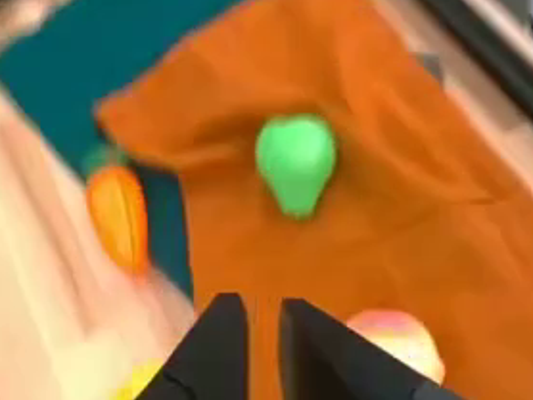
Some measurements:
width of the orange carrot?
35mm
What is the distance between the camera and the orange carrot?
411mm
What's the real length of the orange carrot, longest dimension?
72mm
